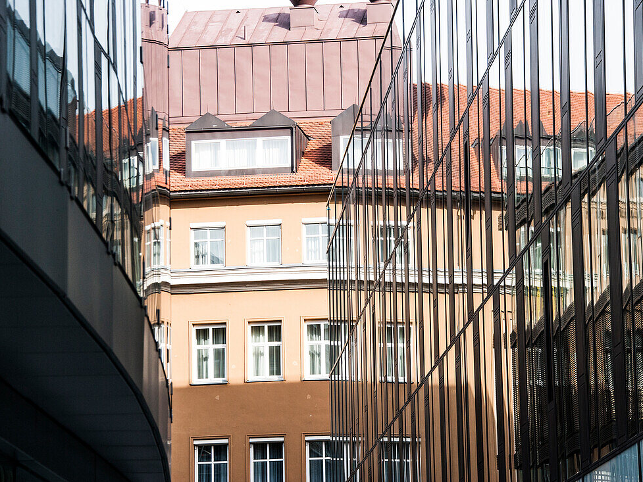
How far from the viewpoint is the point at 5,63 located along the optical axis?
41.2 feet

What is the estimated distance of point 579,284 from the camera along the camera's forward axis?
1606cm

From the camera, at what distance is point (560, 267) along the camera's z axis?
16852 millimetres

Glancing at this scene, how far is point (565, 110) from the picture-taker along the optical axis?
16.8m

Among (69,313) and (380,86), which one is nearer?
(69,313)

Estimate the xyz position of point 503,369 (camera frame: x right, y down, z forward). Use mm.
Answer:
(1759, 1245, 19796)

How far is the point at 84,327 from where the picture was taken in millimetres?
17234

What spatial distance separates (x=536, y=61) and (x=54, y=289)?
544cm

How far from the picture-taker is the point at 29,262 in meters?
13.4

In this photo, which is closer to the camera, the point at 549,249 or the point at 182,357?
the point at 549,249

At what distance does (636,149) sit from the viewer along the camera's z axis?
545 inches

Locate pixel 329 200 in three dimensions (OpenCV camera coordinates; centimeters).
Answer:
(18, -93, 4748)

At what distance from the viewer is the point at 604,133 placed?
49.5ft

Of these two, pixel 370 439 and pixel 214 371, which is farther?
pixel 214 371

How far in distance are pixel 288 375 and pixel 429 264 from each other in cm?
4291

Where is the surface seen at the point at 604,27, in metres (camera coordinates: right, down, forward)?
(2.06, -1.55, 14.91)

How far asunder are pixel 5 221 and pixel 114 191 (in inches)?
324

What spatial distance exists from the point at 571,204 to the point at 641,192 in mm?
2686

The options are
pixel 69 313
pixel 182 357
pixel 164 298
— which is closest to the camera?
pixel 69 313

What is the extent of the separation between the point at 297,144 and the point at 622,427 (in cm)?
6245

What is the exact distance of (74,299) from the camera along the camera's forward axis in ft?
52.3

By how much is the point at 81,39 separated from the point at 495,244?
16.8 ft

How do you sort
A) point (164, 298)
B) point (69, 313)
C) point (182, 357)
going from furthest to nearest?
point (182, 357)
point (164, 298)
point (69, 313)
